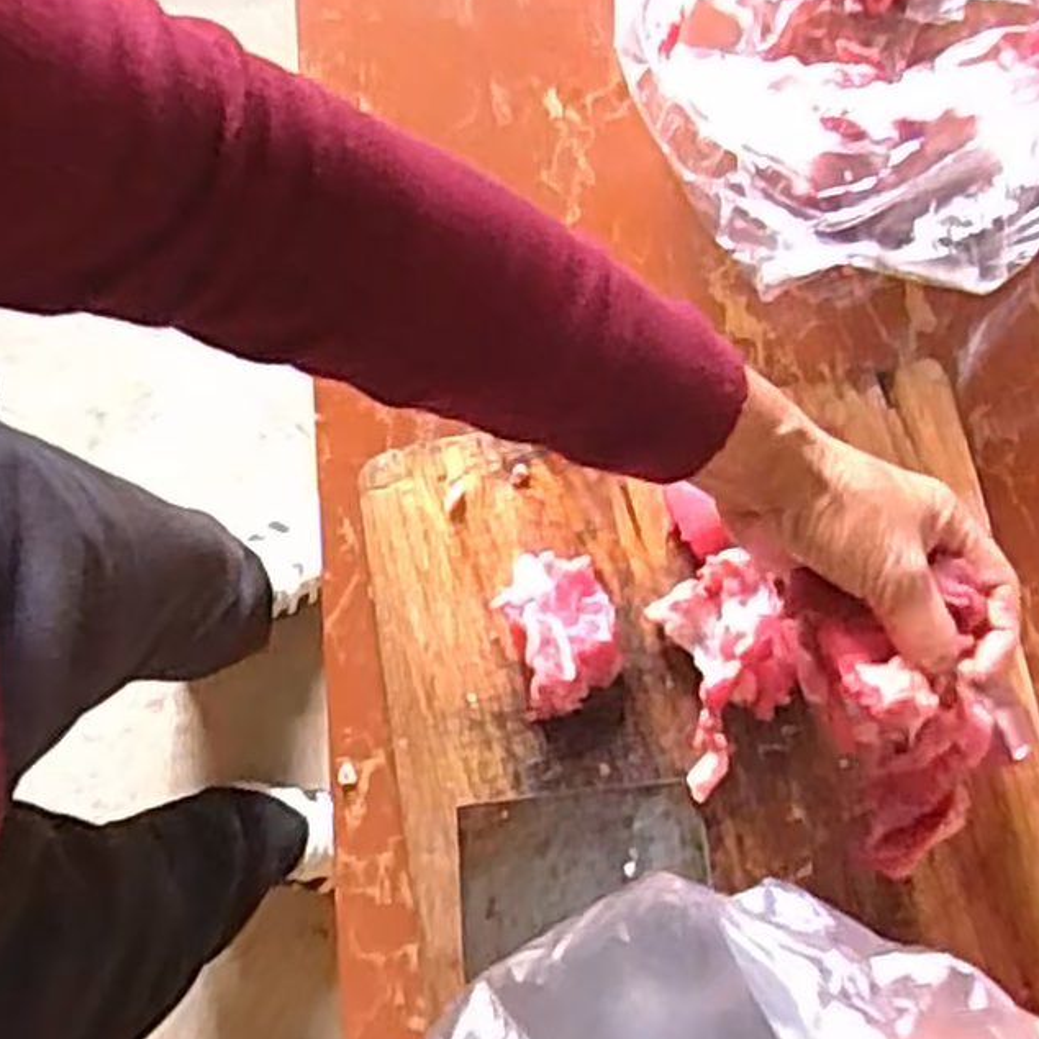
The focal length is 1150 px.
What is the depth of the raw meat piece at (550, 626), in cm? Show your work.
Endpoints: (527, 552), (579, 709)
Real span: about 7.0 cm
Span in pixels = sqrt((579 - 527)^2 + (709 - 552)^2) = 165 px
Distance = focal length * real span / span in pixels = 1150 * 7.0 / 165 = 48.8 cm
